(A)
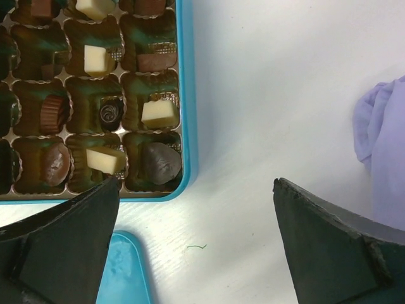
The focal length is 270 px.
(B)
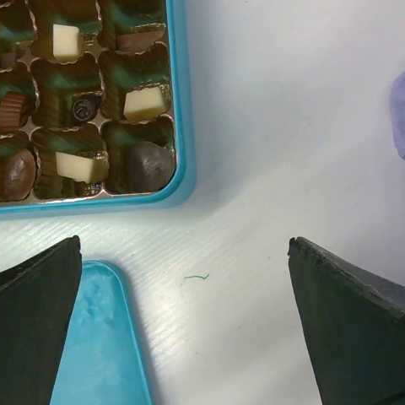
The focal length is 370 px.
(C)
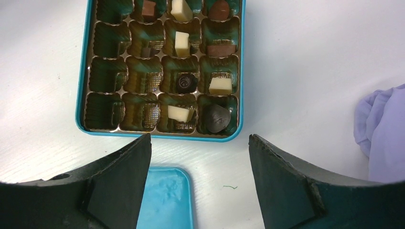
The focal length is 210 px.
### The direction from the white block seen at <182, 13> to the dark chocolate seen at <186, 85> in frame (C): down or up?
Down.

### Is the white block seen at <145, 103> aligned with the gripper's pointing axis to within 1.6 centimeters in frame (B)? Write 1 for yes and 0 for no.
0

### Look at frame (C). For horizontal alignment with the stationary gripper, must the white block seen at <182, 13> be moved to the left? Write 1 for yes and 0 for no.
0

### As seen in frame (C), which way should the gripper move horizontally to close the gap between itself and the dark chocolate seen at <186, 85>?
Left.

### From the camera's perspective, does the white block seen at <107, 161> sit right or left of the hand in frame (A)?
Left.

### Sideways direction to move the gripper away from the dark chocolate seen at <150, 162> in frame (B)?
Right.

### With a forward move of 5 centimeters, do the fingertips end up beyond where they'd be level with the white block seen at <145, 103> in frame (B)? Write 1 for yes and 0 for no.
0

